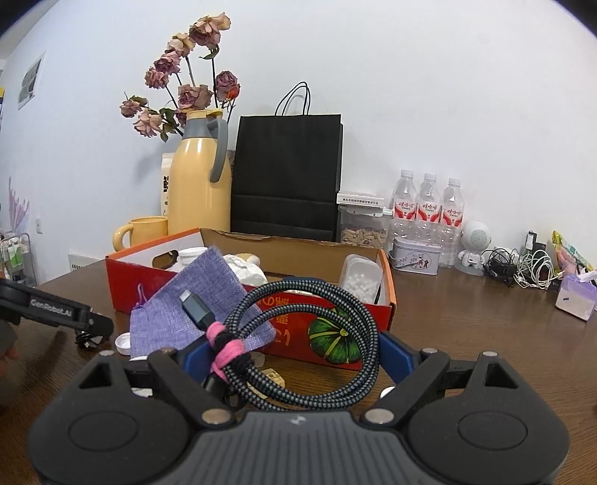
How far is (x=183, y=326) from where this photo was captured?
0.26m

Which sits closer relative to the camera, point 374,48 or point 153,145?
point 374,48

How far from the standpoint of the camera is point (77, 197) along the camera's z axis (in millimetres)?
909

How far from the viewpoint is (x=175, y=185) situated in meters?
0.51

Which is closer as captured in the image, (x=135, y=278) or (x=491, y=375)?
(x=491, y=375)

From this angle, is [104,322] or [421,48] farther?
[421,48]

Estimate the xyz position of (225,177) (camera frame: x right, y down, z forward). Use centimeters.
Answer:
(-15.0, -18.8, 53.2)

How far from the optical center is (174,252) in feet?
1.35

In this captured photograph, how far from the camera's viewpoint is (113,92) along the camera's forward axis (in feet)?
2.44

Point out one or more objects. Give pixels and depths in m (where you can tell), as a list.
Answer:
- pink tie (224, 349)
- box (336, 336): 0.232 m
- braided cable (299, 347)

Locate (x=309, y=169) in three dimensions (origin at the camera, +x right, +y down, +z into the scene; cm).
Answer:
(2.2, -22.1, 58.6)

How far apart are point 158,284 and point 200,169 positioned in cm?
31.9

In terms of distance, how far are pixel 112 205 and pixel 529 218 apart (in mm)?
1403

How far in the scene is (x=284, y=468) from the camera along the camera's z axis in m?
0.04

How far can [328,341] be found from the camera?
0.772ft

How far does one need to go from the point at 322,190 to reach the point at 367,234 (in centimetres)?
13.5

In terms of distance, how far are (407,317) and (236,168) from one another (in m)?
0.51

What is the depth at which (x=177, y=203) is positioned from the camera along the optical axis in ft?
1.69
